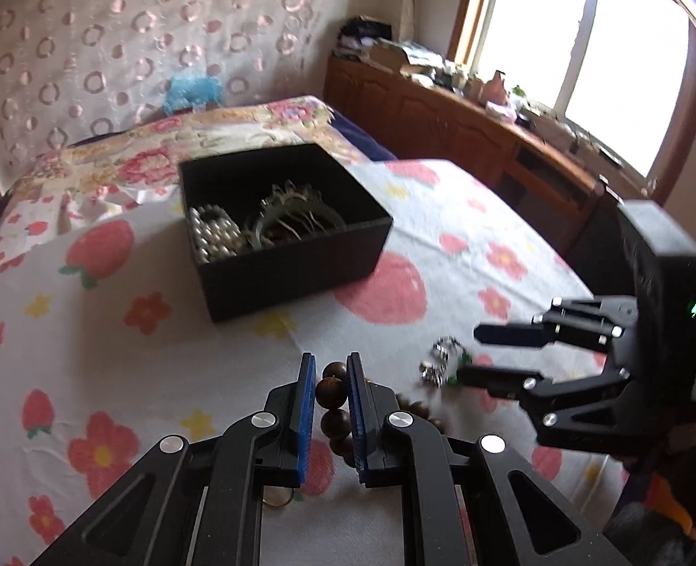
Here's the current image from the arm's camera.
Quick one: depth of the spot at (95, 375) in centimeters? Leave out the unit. 13.3
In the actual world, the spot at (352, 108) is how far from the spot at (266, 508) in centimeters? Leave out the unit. 211.2
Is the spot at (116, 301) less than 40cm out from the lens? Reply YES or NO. YES
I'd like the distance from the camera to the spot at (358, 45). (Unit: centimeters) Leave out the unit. 156.4
